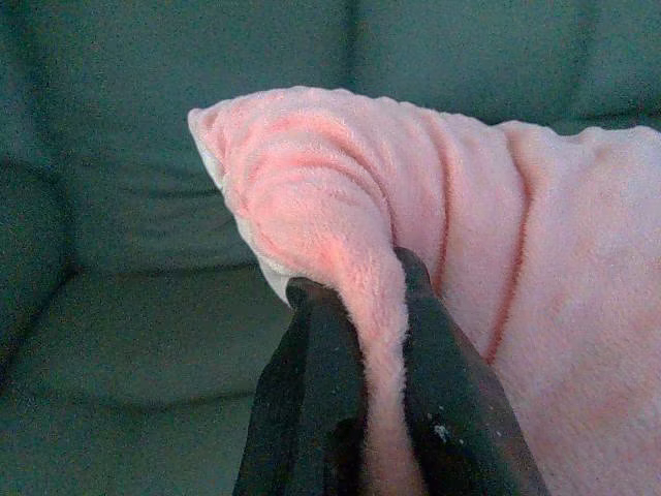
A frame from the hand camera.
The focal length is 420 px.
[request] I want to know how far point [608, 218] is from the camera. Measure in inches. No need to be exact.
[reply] I'd estimate 4in.
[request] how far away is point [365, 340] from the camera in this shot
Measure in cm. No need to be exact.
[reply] Maybe 6cm.
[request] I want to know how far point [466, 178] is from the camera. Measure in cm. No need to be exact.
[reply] Its depth is about 11cm.
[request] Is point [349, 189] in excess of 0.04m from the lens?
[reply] yes
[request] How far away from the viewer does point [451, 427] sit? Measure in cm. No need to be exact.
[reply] I'd say 5cm.
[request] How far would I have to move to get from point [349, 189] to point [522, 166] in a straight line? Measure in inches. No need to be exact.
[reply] The distance is about 2in.
